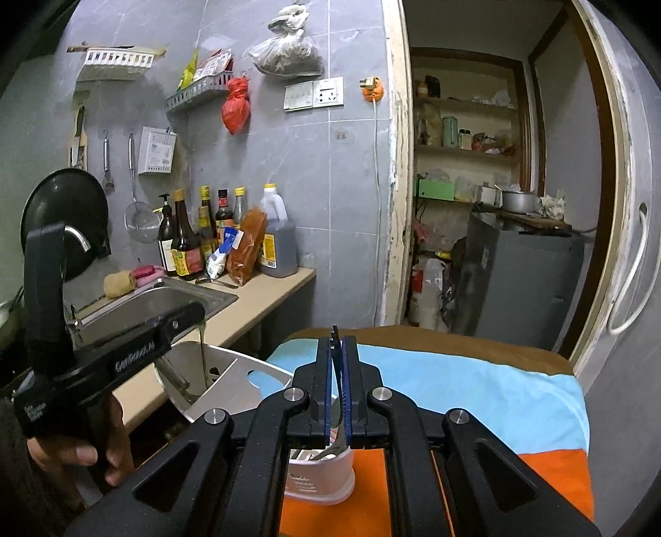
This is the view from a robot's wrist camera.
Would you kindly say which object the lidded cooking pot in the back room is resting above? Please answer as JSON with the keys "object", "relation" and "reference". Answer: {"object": "lidded cooking pot", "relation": "on top of", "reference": "grey fridge-like cabinet"}
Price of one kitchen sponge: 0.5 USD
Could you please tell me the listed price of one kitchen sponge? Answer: 0.5 USD
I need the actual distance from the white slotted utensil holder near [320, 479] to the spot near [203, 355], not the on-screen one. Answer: 15.5 centimetres
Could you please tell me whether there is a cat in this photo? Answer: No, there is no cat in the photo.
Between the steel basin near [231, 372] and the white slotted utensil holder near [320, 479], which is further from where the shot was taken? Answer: the steel basin
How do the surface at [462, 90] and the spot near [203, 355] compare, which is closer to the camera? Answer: the spot near [203, 355]
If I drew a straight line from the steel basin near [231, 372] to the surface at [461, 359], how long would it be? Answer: 32.0 centimetres
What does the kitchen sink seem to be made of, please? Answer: Stainless steel
